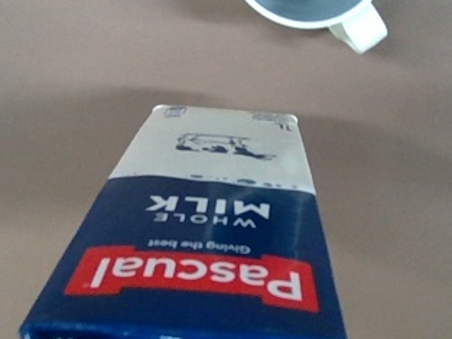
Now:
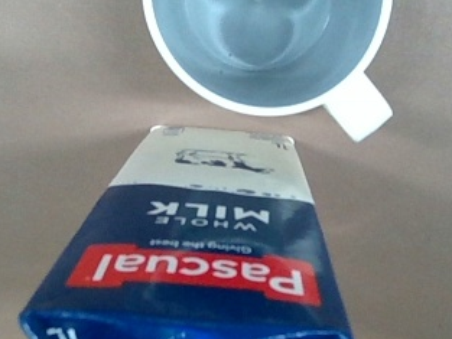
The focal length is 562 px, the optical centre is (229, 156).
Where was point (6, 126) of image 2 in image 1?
[72, 33]
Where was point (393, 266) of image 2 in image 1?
[372, 162]
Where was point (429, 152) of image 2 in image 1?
[407, 72]
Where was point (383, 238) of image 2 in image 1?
[366, 140]
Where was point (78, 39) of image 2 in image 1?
out of view
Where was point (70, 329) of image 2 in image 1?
moved
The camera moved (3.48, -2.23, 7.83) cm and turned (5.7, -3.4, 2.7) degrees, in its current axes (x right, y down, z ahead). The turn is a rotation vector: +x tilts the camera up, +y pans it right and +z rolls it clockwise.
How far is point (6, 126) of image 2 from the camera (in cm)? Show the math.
Same point in image 1: (72, 33)
Lens distortion: small
Without the rotation = (72, 33) rotated by (-5.7, 3.4, -2.7) degrees = (105, 98)
Parallax in x = 105 − 6 = 99 px
Pixels from centre = 105 − 229 = -124 px
Depth = (focal length × move right − pixels from centre × move ahead) / parallax = (562 × 3.48 − (-124) × 7.83) / 99 = (1955.76 − (-970.92)) / 99 = 2926.68 / 99 = 29.6 cm
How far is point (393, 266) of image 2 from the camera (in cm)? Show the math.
Same point in image 1: (372, 162)
Lens distortion: small
Without the rotation = (372, 162) rotated by (-5.7, 3.4, -2.7) degrees = (410, 211)
Parallax in y = 211 − 266 = -55 px
Pixels from centre = 211 − 156 = 55 px
Depth = (focal length × move down − pixels from centre × move ahead) / parallax = (562 × (-2.23) − 55 × 7.83) / (-55) = (-1253.26 − 430.65) / (-55) = -1683.91 / (-55) = 30.6 cm
